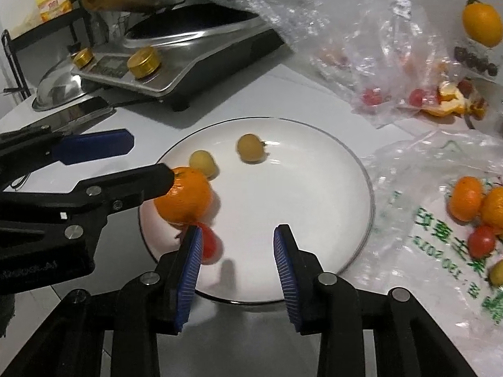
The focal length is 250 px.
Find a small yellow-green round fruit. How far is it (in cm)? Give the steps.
Pixel: (201, 161)
Opposite edges: (191, 155), (217, 170)
Size in the image = √((217 − 191)² + (170 − 155)²) = 30 px
True size ≈ 2.7 cm
Depth = focal length × true size / size in the image = 250 × 2.7 / 30 = 22.5 cm
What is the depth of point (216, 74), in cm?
34.6
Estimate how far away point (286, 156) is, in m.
0.232
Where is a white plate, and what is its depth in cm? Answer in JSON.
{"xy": [312, 185], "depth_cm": 20.7}
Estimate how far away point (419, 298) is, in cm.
12.5
